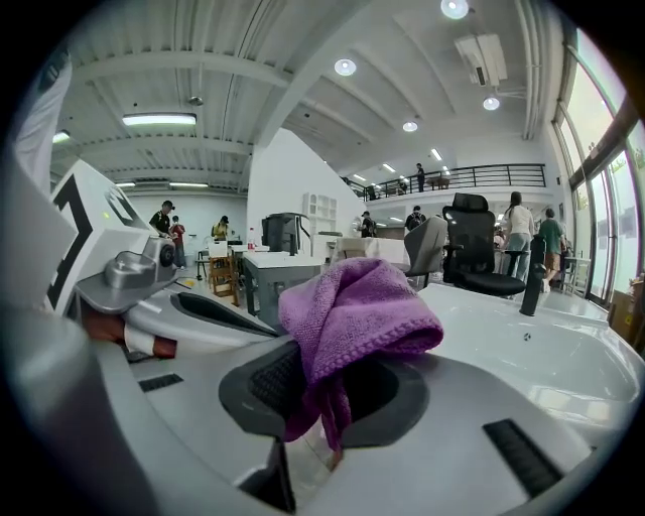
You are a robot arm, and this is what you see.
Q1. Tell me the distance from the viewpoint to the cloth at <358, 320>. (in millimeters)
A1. about 78 mm

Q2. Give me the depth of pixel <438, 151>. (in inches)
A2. about 156.0 in

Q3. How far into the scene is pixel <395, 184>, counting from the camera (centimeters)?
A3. about 563.4 cm

